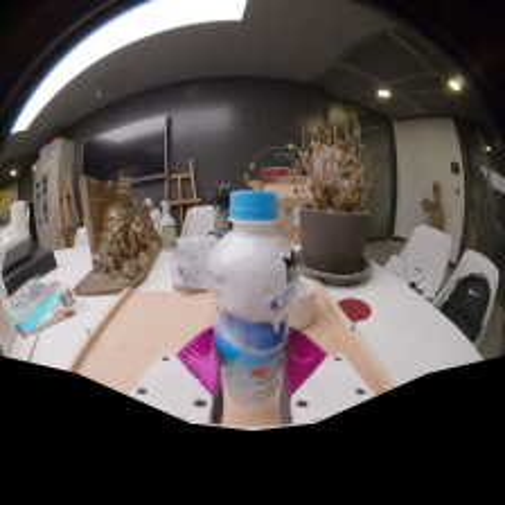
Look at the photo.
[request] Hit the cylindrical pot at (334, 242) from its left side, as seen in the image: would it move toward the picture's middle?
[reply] no
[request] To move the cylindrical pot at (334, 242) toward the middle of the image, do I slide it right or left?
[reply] left
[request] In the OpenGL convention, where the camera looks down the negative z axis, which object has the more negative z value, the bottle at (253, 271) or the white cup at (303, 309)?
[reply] the white cup
